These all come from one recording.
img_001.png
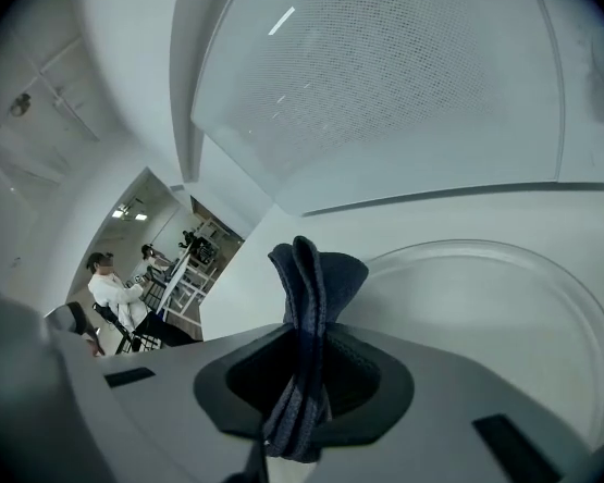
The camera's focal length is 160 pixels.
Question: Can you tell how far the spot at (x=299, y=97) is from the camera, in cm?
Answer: ~11.5 cm

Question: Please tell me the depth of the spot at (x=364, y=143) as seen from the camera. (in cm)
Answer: ~12.5 cm

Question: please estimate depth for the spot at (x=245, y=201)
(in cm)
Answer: ~163.9 cm

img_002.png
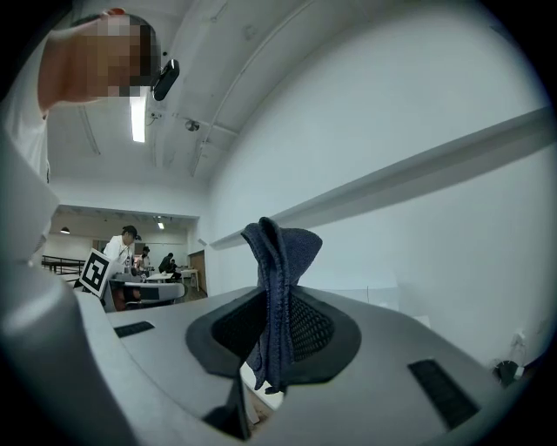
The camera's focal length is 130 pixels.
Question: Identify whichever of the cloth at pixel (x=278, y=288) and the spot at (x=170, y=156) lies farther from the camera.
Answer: the spot at (x=170, y=156)

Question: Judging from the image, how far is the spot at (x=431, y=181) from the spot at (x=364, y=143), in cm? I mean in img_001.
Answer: ~6.9 cm

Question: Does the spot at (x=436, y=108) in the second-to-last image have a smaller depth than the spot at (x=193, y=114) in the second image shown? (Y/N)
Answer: Y

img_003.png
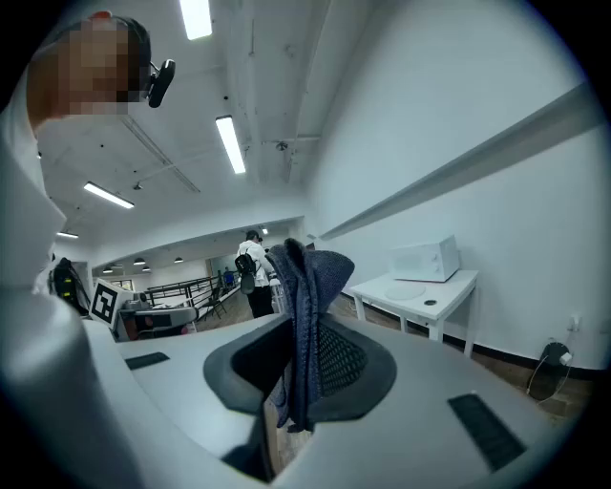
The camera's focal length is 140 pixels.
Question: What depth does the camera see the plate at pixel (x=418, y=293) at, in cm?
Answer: ~69.5 cm

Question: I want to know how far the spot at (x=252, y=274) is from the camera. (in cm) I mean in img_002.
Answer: ~158.6 cm

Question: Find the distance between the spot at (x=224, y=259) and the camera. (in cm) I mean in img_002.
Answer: ~229.2 cm

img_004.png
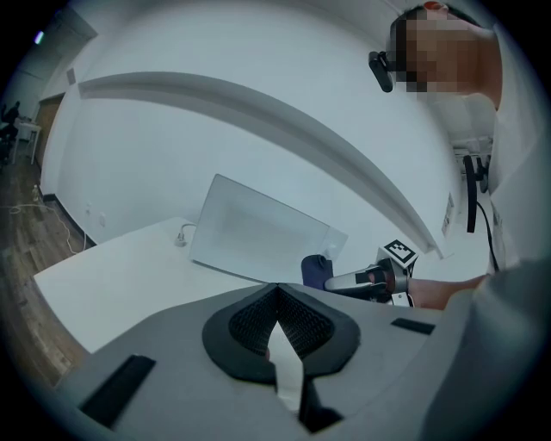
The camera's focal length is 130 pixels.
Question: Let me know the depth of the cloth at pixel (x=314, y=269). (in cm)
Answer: ~23.5 cm

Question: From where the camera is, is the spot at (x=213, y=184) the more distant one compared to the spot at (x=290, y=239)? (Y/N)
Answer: N

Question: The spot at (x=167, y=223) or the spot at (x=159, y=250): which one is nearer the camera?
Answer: the spot at (x=159, y=250)

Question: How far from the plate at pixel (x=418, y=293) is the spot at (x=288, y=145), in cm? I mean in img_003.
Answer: ~296.0 cm

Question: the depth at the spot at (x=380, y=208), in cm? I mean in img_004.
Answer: ~90.4 cm

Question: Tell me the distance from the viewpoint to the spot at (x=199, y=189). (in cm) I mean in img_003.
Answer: ~319.1 cm

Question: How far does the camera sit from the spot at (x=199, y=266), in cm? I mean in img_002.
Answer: ~400.0 cm

